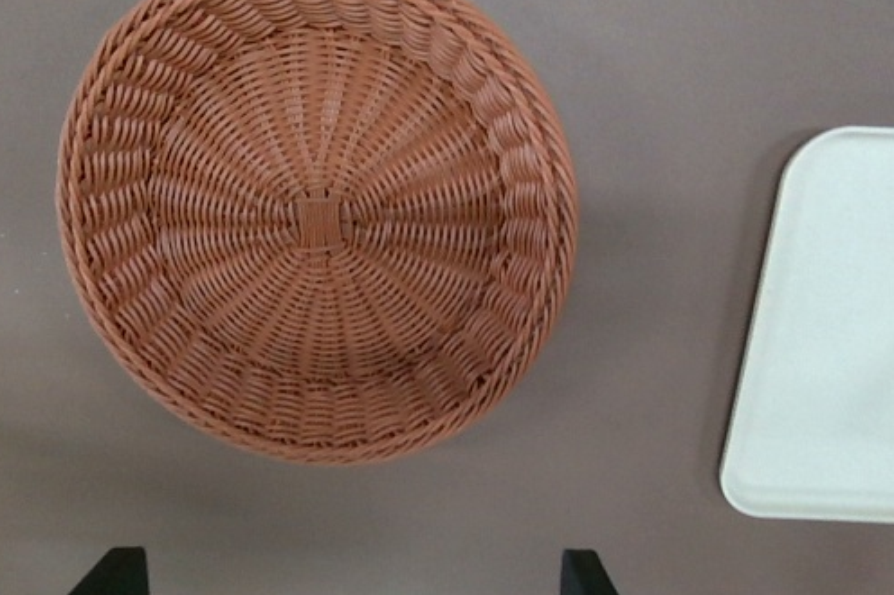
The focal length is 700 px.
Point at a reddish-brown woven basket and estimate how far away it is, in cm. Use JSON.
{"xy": [319, 201], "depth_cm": 42.6}
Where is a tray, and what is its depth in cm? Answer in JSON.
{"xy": [858, 325], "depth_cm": 45.1}
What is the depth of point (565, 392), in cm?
47.8
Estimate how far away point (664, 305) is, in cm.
45.4
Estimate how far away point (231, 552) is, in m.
0.54
